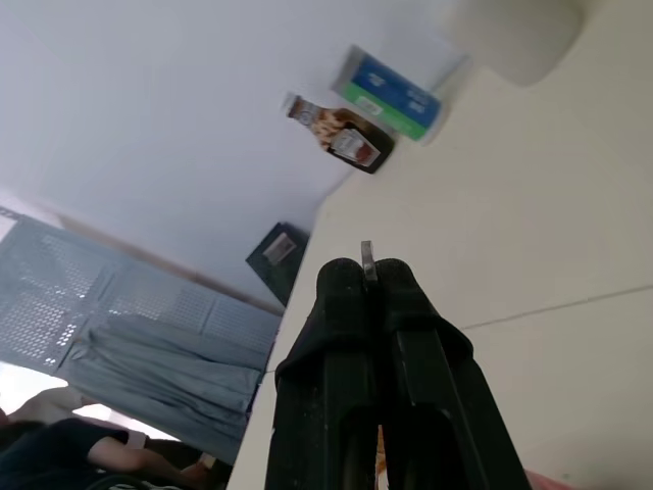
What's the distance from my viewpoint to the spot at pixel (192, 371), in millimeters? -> Maybe 1354 mm.
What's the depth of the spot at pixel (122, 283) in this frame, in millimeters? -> That's 1427 mm.
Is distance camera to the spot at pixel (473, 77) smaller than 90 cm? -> Yep.
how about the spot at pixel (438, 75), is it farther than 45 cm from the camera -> Yep.
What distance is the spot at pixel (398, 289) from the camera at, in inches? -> The depth is 3.1 in.
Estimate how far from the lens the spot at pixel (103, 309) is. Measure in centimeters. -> The depth is 137.1 cm.
